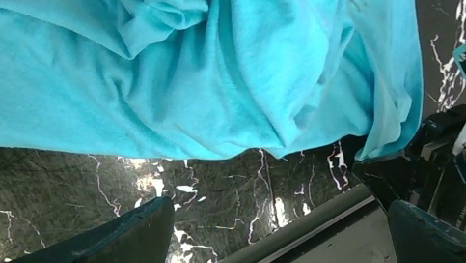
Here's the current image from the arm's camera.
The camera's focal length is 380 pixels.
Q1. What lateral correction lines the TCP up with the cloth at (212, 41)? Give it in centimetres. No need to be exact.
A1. Probably 4 centimetres left.

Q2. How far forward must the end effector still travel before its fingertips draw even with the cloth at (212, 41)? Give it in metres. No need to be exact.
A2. The cloth at (212, 41) is 0.09 metres ahead.

